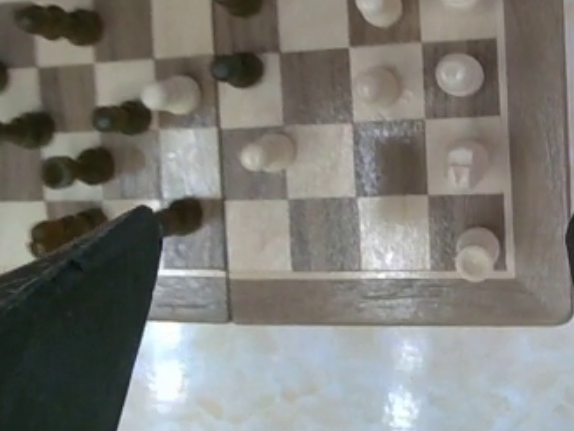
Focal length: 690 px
**quick one: does the dark pawn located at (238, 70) move right or left to get to the board located at (343, 237)?
a) right
b) left**
a) right

**If you start at the dark pawn and move toward the board located at (343, 237) in the picture, do you go down or up?
a) down
b) up**
a) down

